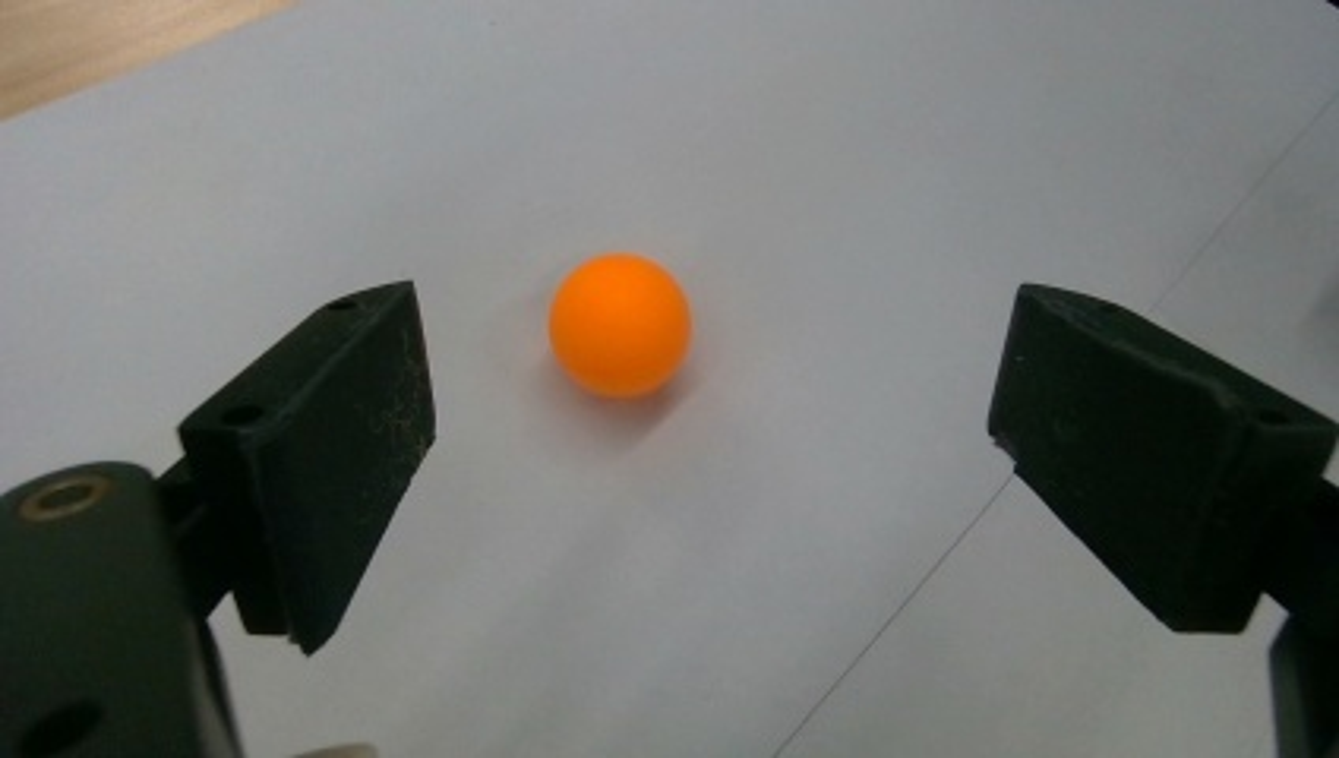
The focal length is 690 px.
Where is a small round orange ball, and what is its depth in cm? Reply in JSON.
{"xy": [620, 326], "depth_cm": 17.9}
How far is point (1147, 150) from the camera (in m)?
0.288
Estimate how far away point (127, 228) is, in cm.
21.1
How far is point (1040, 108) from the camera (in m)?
0.290
